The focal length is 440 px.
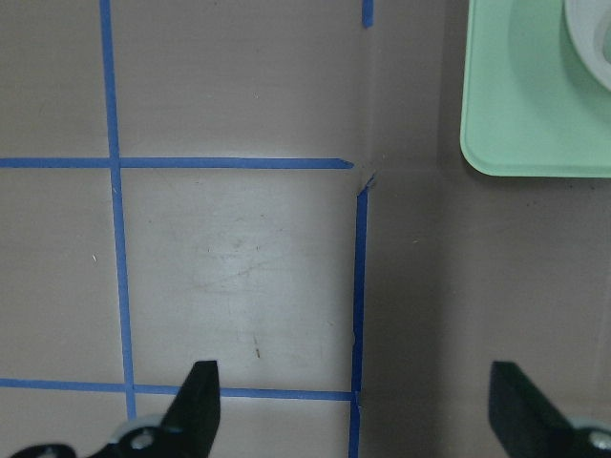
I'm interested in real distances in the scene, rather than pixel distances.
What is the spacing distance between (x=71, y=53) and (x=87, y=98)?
0.04m

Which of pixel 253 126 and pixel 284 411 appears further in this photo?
pixel 284 411

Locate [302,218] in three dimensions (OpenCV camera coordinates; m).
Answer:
(-0.007, -0.010, 0.428)

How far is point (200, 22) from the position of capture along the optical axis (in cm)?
40.3

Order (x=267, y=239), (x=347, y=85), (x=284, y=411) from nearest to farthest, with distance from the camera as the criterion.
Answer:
(x=347, y=85)
(x=267, y=239)
(x=284, y=411)

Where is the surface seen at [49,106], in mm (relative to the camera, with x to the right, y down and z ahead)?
(-250, -117, 422)

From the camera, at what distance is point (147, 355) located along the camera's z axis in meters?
0.46

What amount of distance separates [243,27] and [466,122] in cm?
22.0

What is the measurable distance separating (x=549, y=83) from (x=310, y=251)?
10.43 inches

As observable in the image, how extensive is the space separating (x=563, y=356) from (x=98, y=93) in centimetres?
52.0

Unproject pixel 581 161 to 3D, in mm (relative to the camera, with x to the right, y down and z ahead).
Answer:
(250, -61, 404)

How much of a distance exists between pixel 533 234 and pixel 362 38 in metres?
0.24

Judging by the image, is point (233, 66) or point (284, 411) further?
point (284, 411)

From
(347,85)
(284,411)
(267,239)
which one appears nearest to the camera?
(347,85)

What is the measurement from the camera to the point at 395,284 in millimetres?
435

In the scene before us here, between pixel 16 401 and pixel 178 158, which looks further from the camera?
pixel 16 401

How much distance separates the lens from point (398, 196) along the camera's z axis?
16.54 inches

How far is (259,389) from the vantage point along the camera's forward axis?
0.46 m

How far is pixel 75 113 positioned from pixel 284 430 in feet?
1.25

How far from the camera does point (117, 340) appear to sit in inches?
18.06

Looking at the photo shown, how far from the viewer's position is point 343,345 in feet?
1.47

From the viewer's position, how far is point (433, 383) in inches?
17.70

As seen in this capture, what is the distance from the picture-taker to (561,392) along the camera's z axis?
44.4 cm
